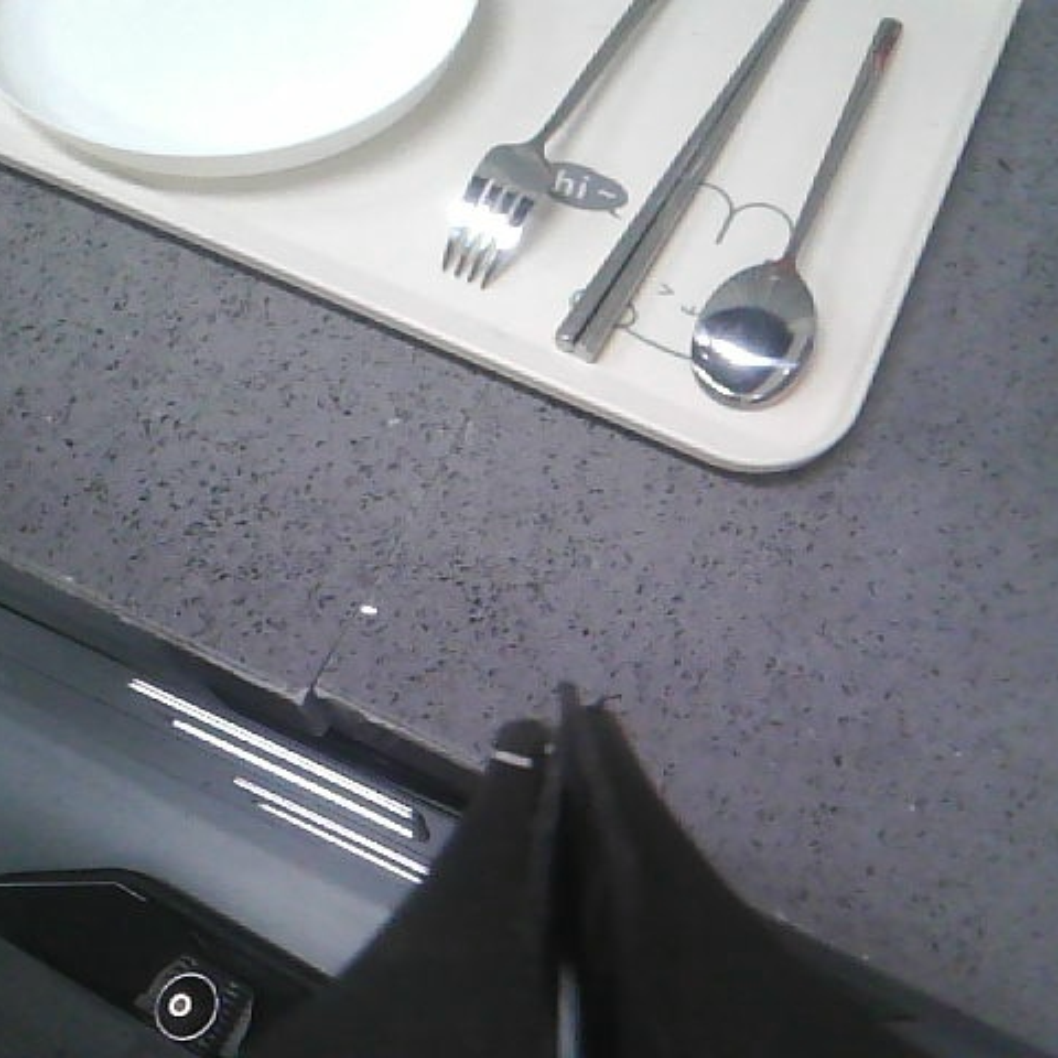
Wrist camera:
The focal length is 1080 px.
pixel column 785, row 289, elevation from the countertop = 0.7 inches.
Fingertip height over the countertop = 6.7 inches.
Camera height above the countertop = 11.4 inches.
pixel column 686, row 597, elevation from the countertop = 0.0 inches.
